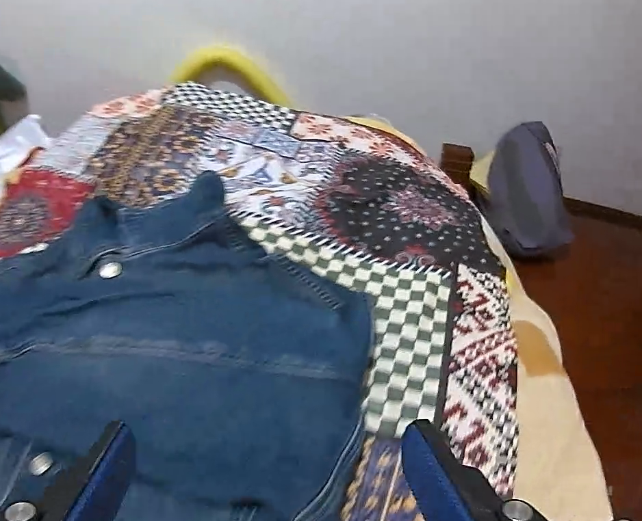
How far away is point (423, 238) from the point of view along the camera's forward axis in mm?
498

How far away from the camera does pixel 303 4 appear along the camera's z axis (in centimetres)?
122.5

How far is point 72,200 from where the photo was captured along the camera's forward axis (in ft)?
1.890

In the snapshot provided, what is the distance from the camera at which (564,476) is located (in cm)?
27.2

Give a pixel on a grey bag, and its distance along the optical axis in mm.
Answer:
(530,193), 1323 mm

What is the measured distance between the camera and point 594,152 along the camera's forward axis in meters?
1.463

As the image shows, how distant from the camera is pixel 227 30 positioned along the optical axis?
1.288m

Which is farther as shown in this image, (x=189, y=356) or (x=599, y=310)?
(x=599, y=310)

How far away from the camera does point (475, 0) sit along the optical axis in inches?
45.60

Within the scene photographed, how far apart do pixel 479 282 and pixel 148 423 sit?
371 millimetres

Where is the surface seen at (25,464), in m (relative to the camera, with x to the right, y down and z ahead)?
(-0.241, 0.164, 0.252)

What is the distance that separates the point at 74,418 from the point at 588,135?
1855mm

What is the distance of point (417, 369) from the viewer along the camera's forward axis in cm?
36.2

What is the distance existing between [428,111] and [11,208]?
53.68 inches

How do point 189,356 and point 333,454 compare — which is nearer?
point 333,454

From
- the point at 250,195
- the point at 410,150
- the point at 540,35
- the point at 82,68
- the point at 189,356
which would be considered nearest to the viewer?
the point at 189,356

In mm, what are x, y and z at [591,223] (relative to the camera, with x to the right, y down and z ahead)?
(1235, -203, 1621)

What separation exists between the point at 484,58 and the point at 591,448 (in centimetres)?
137.9
